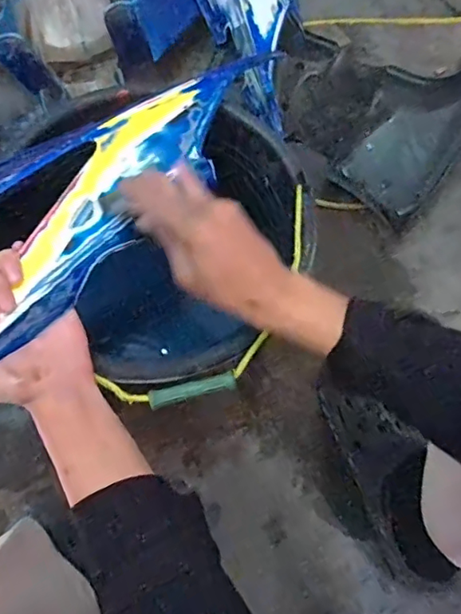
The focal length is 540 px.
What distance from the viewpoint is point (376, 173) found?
79.9cm

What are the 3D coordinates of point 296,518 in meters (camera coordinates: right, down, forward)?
(0.082, 0.264, 0.713)

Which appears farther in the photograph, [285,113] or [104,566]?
[285,113]

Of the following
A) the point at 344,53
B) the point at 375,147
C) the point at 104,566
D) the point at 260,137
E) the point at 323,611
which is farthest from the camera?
the point at 344,53

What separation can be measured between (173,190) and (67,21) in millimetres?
535

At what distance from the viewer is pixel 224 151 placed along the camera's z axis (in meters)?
0.62

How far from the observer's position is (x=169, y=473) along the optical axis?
0.70 m

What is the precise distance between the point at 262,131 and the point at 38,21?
480mm

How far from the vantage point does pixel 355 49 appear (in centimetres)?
100.0

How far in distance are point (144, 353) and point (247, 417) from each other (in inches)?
10.34

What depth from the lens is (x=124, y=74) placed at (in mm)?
731

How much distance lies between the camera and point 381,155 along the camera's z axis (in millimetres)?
793

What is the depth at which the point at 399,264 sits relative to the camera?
0.82 meters

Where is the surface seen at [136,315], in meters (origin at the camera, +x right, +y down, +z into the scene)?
(-0.091, 0.007, 0.519)

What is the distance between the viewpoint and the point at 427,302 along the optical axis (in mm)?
818

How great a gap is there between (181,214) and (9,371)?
0.18 m

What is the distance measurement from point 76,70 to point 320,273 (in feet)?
1.69

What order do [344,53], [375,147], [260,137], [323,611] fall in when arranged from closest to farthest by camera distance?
[260,137]
[323,611]
[375,147]
[344,53]

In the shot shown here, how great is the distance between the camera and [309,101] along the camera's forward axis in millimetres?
885

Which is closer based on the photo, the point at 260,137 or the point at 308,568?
the point at 260,137

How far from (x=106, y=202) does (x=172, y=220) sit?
7.0cm

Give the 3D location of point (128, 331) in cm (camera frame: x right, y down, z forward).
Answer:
(-9.9, 2.2, 51.4)

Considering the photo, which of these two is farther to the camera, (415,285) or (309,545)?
(415,285)
